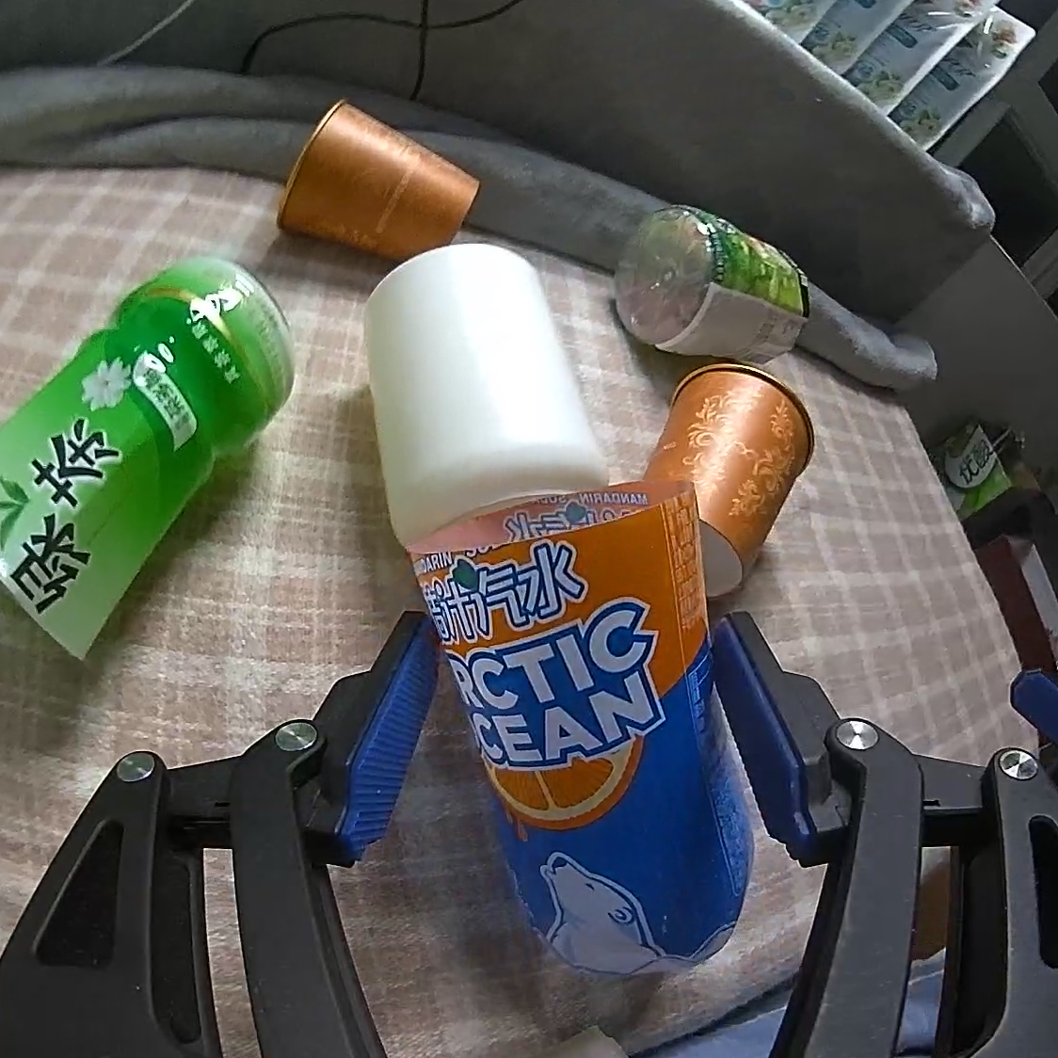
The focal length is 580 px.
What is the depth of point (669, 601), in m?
0.096
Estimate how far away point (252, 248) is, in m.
0.235
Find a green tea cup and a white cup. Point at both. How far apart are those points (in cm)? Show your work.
Green tea cup: at (126, 440), depth ~ 11.1 cm
White cup: at (466, 374), depth ~ 16.7 cm
Gap in the image plane ~ 8.1 cm
Depth gap = 16.7 - 11.1 = 5.6 cm
Straight-line distance = sqrt(gap in the image plane**2 + depth gap**2) = sqrt(8.1**2 + 5.6**2) = 9.8 cm
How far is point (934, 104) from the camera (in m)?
0.413
